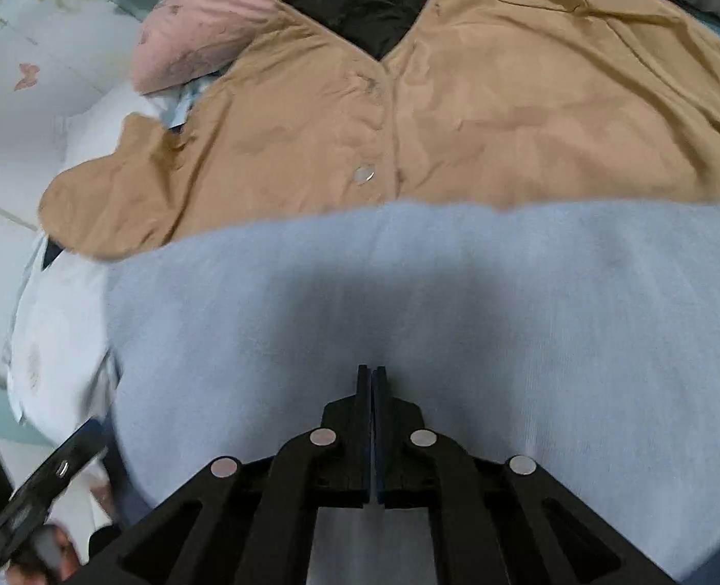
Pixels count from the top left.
[request] please estimate depth for the spot at pixel (204,416)
(in metres)
[reply] 0.129 meters
[request] What distance is there between the spot at pixel (204,416) and the spot at pixel (384,147) (metres)?
[reply] 0.181 meters
[request] Judging from the image, how far is the spot at pixel (280,289) from the spot at pixel (633,275) (metres)?
[reply] 0.153 meters
[request] The spot at pixel (633,275) — depth (metres)?
[reply] 0.093 meters
[request] For the log: distance between the spot at pixel (388,230) and the spot at pixel (247,293) (metres)?
[reply] 0.071 meters
[request] Report the depth value at the spot at pixel (388,230). (in metres)
[reply] 0.135 meters
